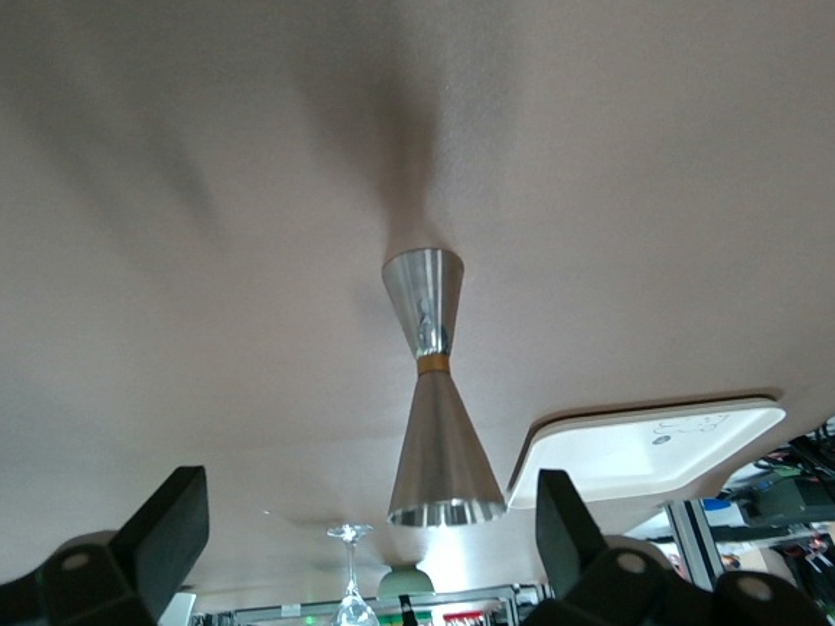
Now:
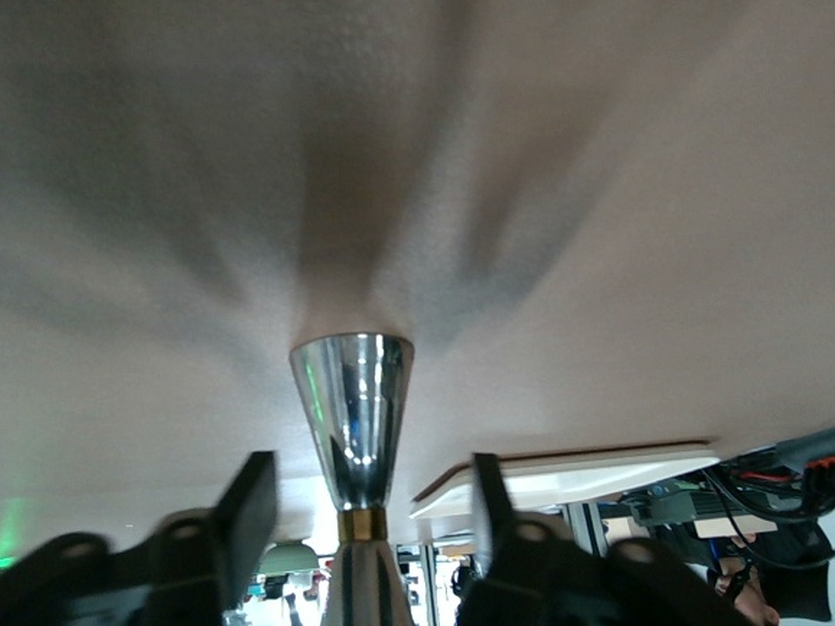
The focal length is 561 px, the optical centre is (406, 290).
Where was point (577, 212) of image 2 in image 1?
[533, 138]
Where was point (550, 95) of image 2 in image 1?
[489, 68]
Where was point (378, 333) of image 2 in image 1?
[437, 249]
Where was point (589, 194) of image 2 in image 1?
[534, 124]
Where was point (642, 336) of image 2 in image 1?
[629, 246]
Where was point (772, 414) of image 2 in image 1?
[814, 352]
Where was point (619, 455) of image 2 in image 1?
[682, 408]
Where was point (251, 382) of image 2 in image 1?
[359, 304]
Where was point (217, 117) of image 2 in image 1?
[336, 99]
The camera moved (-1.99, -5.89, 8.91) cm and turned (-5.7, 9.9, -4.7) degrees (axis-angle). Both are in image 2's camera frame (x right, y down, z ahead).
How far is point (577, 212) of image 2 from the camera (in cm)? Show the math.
Same point in image 1: (533, 138)
Lens distortion: small
Without the rotation = (533, 138) rotated by (5.7, -9.9, 4.7) degrees = (451, 88)
Parallax in x = 451 − 577 = -126 px
Pixels from centre = 451 − 406 = 45 px
Depth = (focal length × move right − pixels from centre × move ahead) ÷ parallax = (561 × (-1.99) − 45 × 8.91) ÷ (-126) = (-1116.39 − 400.95) ÷ (-126) = -1517.34 ÷ (-126) = 12.0 cm
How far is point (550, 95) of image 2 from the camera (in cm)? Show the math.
Same point in image 1: (489, 68)
Lens distortion: small
Without the rotation = (489, 68) rotated by (5.7, -9.9, 4.7) degrees = (414, 8)
Parallax in x = 414 − 550 = -136 px
Pixels from centre = 414 − 406 = 8 px
Depth = (focal length × move right − pixels from centre × move ahead) ÷ parallax = (561 × (-1.99) − 8 × 8.91) ÷ (-136) = (-1116.39 − 71.28) ÷ (-136) = -1187.67 ÷ (-136) = 8.7 cm
